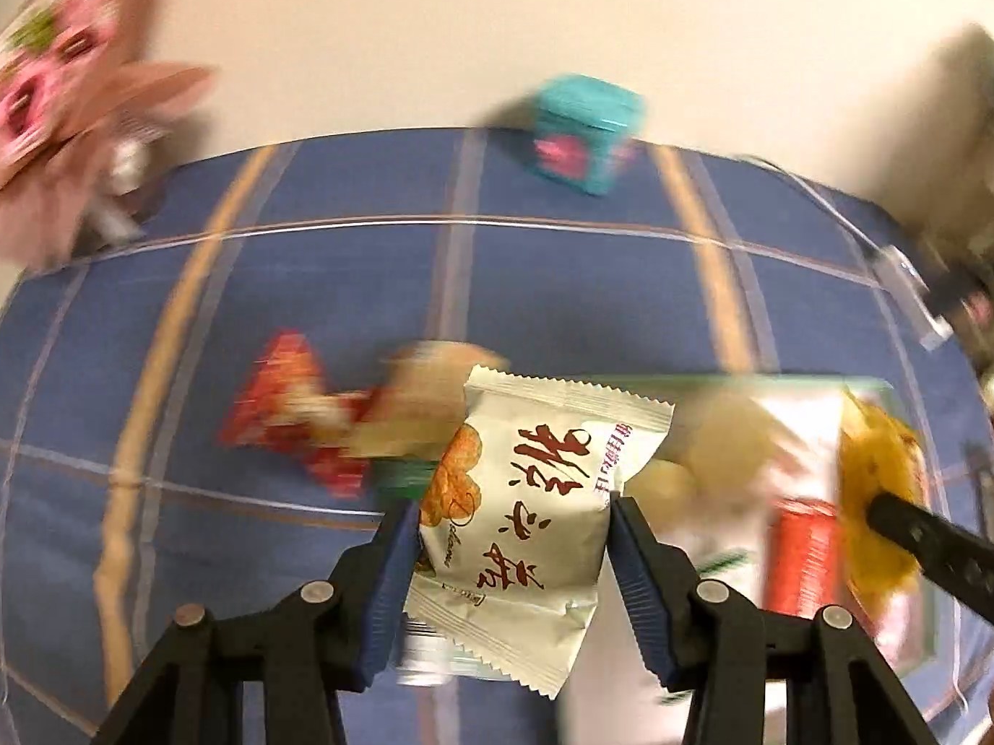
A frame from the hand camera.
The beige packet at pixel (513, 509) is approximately 4.9 cm in width.
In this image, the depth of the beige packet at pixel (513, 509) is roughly 11.1 cm.
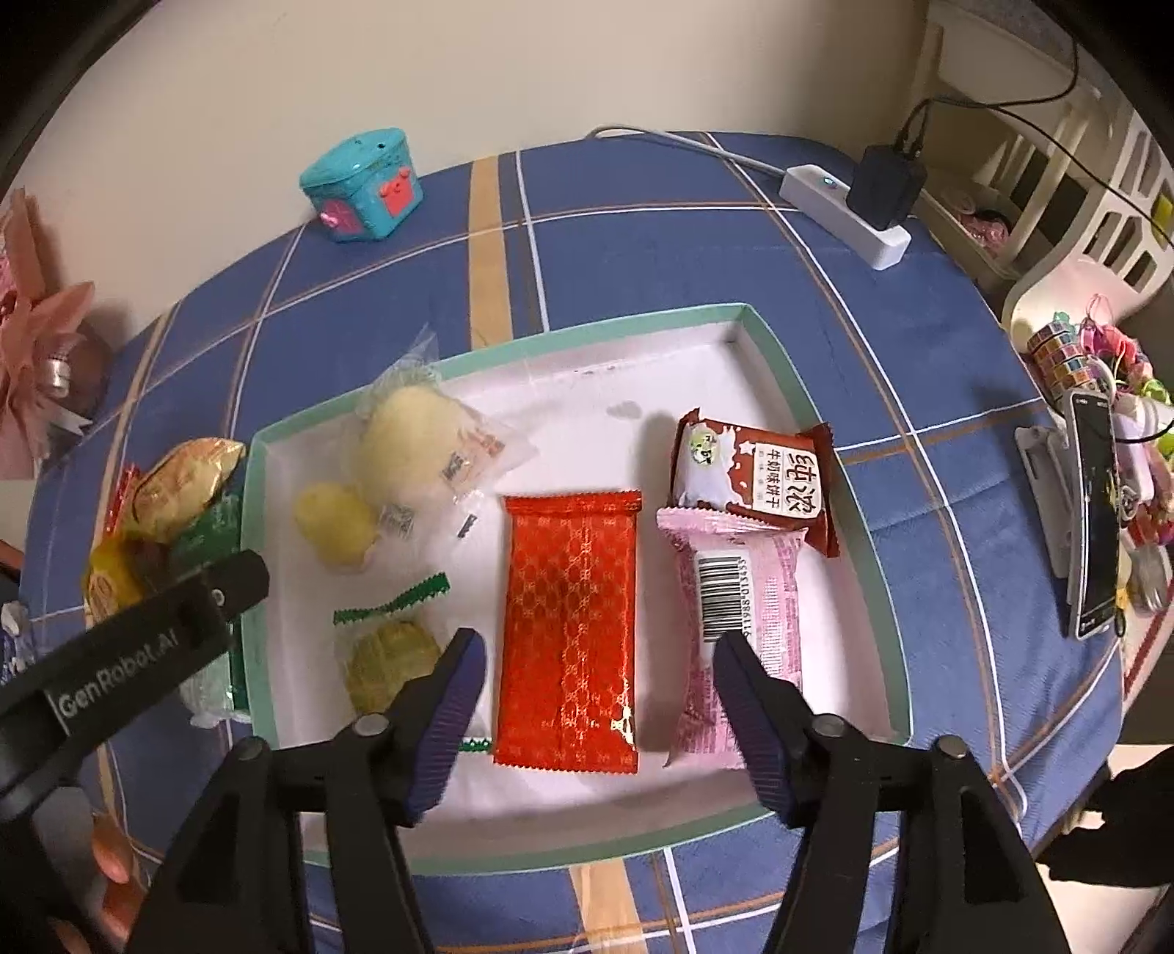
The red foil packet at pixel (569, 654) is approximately 5.3 cm in width.
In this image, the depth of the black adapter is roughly 20.5 cm.
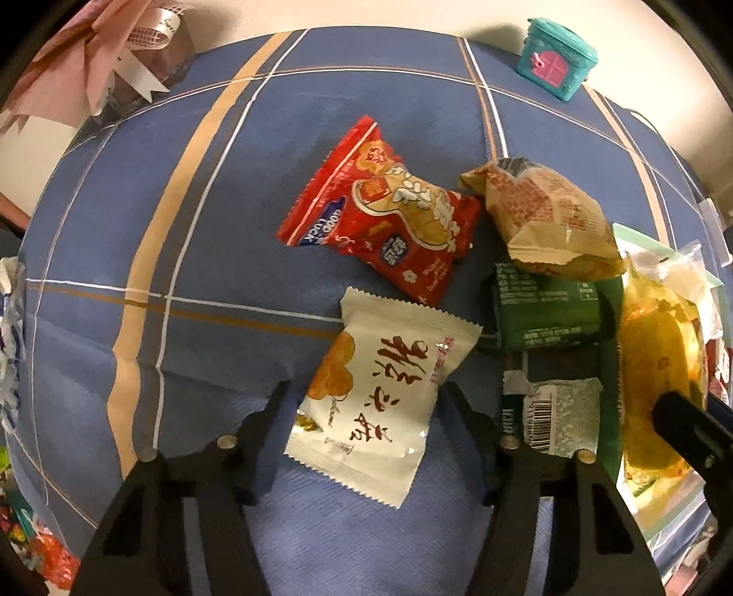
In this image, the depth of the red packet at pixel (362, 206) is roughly 10.2 cm.
